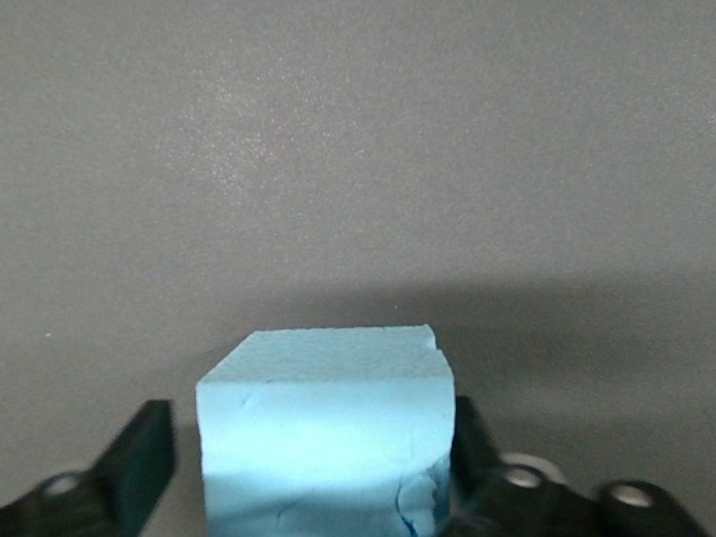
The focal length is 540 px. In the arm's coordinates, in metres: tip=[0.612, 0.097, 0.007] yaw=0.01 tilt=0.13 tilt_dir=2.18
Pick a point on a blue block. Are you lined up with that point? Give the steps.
Blue block: pixel (328, 445)
Where the gripper would land: (311, 439)
Offset right in the image ≈ 0.011 m
Offset up in the image ≈ 0.016 m
Image right, in the arm's axes = (cos(yaw), sin(yaw)) = (cos(0.01), sin(0.01)) = (1.000, 0.010)
Image up, in the arm's axes = (-sin(yaw), cos(yaw)) = (-0.010, 1.000)
Move = offset right × image right + offset up × image up = 0.011 × (1.000, 0.010) + 0.016 × (-0.010, 1.000) = (0.011, 0.016) m
Goal = tip + move = (0.612, 0.097) + (0.011, 0.016) = (0.623, 0.113) m
Length of the move = √(0.011² + 0.016²) = 0.019 m
Lined up (within 0.02 m)? 0.019 < 0.02, so yes
